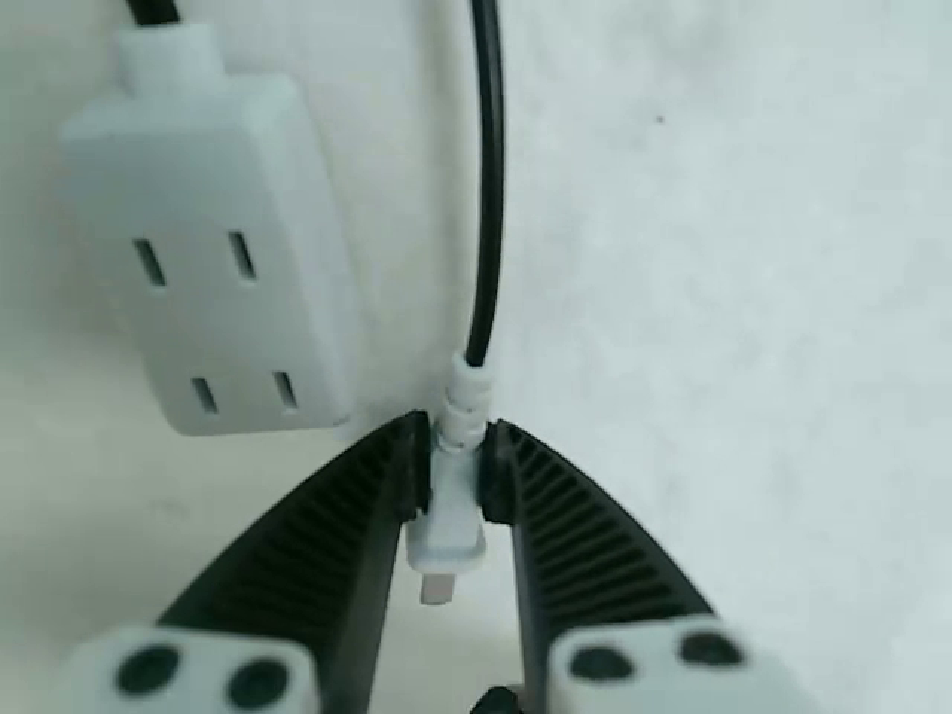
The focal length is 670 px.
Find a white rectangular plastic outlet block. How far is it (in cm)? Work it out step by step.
Location: (223, 253)
Opposite edges: (94, 262), (333, 201)
Size in pixels = sqrt((333 - 94)^2 + (262 - 201)^2) = 247 px
True size: about 3.4 cm
Depth = focal length * true size / size in pixels = 670 * 3.4 / 247 = 9.2 cm
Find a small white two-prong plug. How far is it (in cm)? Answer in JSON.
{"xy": [444, 522], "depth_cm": 13.0}
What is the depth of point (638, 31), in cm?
9.1
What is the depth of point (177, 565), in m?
0.15
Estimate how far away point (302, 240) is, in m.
0.10
